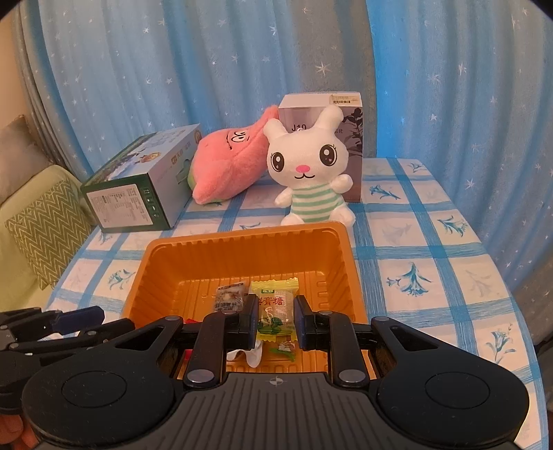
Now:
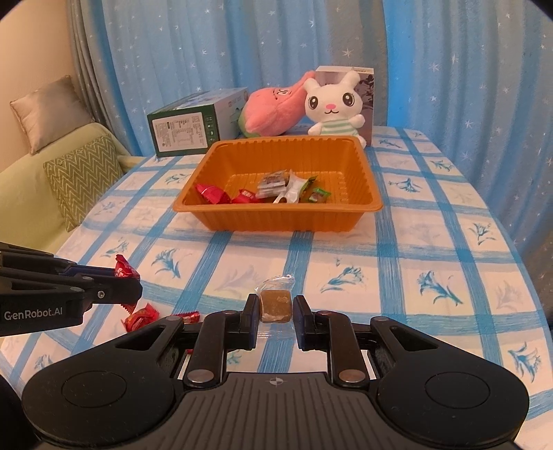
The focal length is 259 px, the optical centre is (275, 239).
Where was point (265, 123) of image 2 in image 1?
[217, 189]
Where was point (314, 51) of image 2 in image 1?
[279, 66]
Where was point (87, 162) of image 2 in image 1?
[48, 216]
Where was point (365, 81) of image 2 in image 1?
[351, 117]
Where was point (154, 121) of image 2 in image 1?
[88, 194]
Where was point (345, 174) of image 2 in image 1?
[326, 274]
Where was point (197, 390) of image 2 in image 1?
on the gripper
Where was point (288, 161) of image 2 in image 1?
[247, 262]
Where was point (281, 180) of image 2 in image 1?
hidden
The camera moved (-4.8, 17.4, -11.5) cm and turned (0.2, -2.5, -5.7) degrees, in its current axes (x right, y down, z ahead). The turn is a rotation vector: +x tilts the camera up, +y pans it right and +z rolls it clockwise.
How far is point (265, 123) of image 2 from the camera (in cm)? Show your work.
In image 1: (217, 189)
Lens distortion: too large to triangulate
Estimated depth ≈ 55.7 cm
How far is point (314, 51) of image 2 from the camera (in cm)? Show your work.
In image 1: (279, 66)
Lens distortion: too large to triangulate
Estimated depth ≈ 66.9 cm
